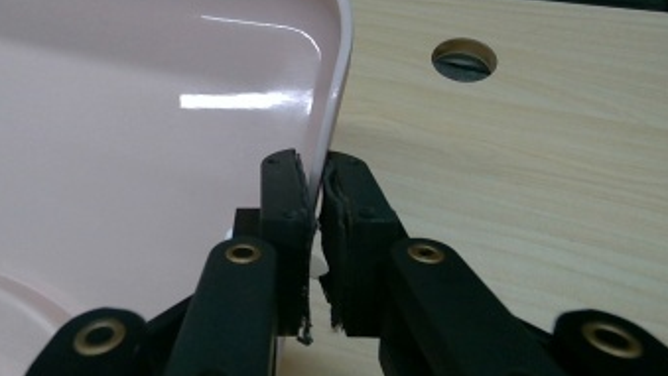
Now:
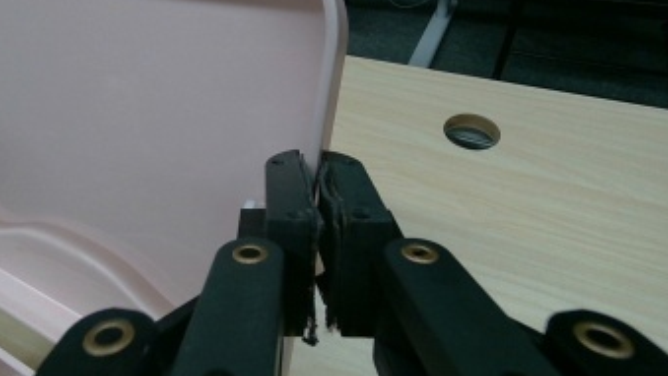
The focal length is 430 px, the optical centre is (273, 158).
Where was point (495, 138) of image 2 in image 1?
[490, 65]
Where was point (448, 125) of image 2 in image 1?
[436, 53]
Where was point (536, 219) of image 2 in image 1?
[540, 160]
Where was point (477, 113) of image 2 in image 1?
[470, 36]
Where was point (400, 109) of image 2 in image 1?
[382, 39]
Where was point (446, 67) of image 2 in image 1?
out of view
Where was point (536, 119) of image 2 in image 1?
[537, 39]
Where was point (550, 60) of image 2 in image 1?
out of view
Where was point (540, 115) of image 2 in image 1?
[542, 34]
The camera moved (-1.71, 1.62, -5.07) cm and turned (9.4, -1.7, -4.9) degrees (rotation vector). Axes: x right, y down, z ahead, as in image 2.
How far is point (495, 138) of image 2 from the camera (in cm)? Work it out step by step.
Same point in image 1: (490, 65)
Lens distortion: small
With the camera's turn undone = (490, 65) rotated by (-9.4, 1.7, 4.9) degrees = (506, 155)
Shift in y = 155 - 138 = 17 px
Pixels from centre = 155 - 158 = -3 px
Depth = (focal length * move down - pixels from centre * move ahead) / shift = (430 * 1.62 - (-3) * (-5.07)) / 17 = (696.6 - 15.21) / 17 = 681.39 / 17 = 40.1 cm
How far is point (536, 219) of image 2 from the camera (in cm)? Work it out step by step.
Same point in image 1: (540, 160)
Lens distortion: small
With the camera's turn undone = (540, 160) rotated by (-9.4, 1.7, 4.9) degrees = (559, 256)
Shift in y = 256 - 219 = 37 px
Pixels from centre = 256 - 158 = 98 px
Depth = (focal length * move down - pixels from centre * move ahead) / shift = (430 * 1.62 - 98 * (-5.07)) / 37 = (696.6 - (-496.86)) / 37 = 1193.46 / 37 = 32.3 cm
